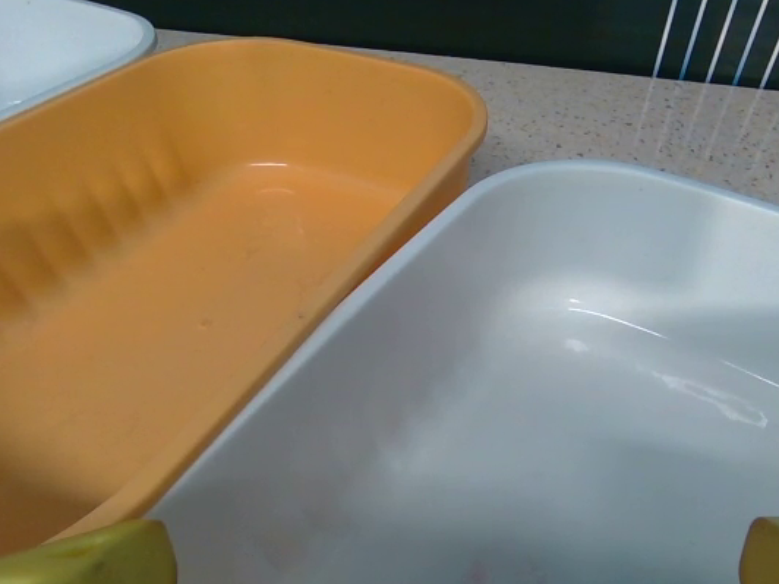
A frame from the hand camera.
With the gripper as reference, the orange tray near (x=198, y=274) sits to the left.
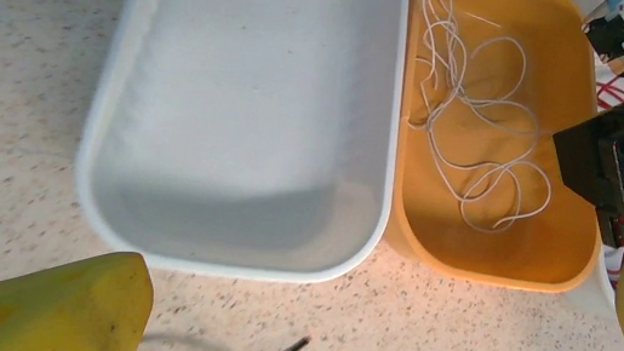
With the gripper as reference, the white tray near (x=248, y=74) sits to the left.
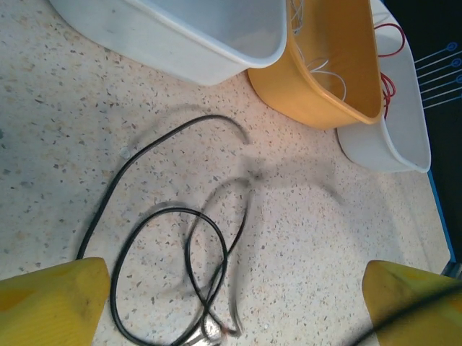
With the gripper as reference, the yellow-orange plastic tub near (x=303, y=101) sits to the right.
